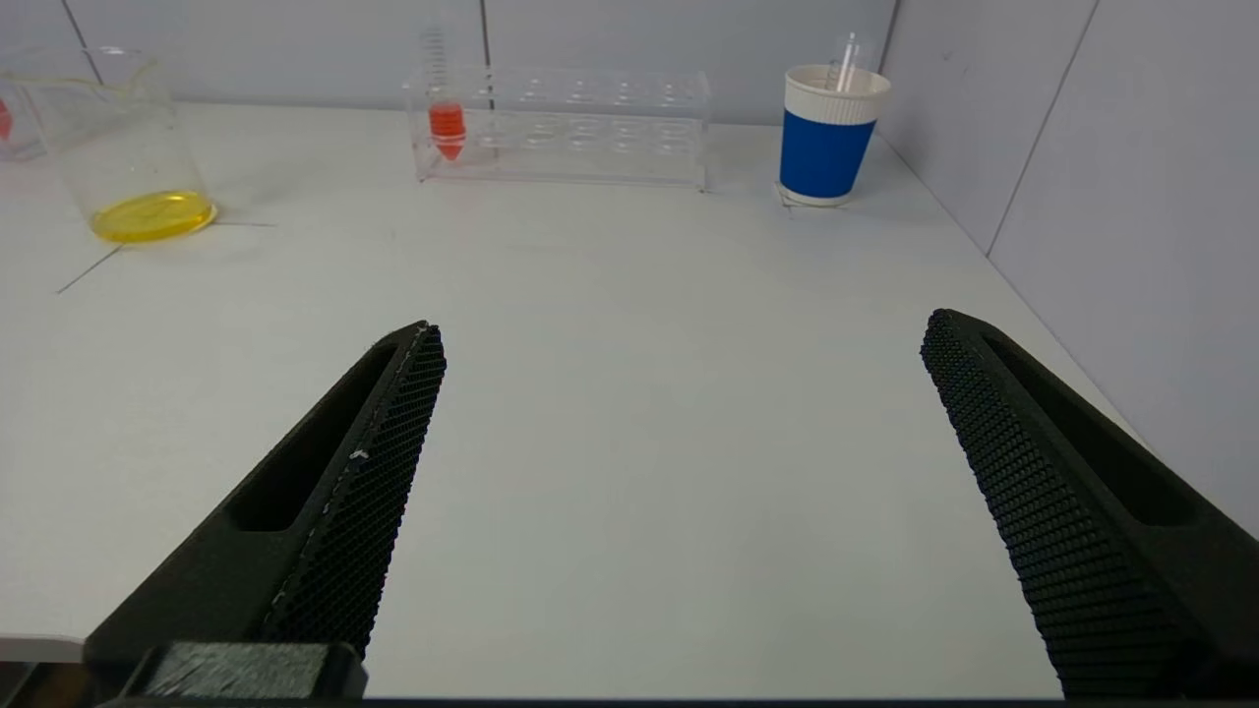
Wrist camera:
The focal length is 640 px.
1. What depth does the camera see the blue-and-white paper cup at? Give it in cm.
45.8
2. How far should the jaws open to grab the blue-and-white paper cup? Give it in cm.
6.2
